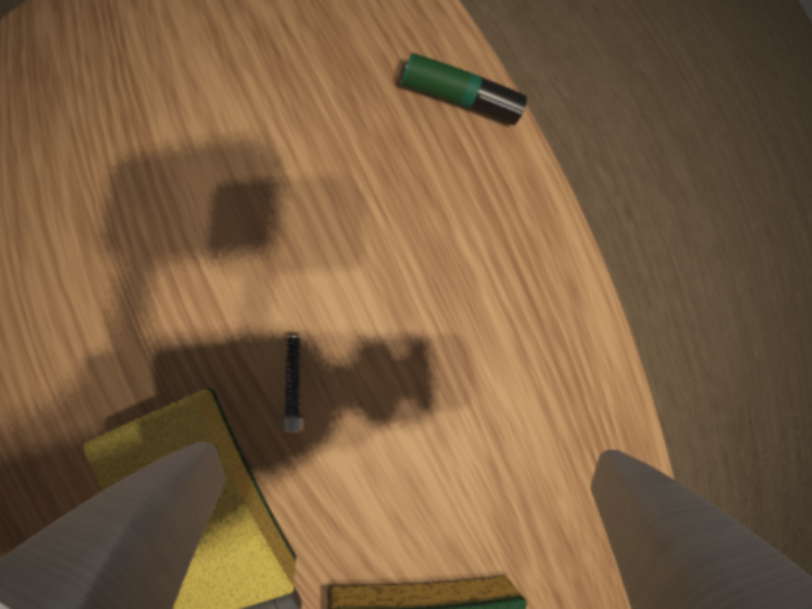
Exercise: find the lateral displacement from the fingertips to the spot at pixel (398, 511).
Left: 0.9 cm

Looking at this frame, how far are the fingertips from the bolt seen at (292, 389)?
11.3 cm

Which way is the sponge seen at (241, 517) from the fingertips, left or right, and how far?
Left: 7.7 cm

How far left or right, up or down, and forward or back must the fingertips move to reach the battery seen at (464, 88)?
Right: 2.6 cm, up: 11.5 cm and forward: 16.3 cm

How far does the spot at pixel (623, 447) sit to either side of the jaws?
Right: 13.7 cm

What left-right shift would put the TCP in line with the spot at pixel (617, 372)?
Right: 12.7 cm

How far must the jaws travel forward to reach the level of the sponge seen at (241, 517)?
4.3 cm

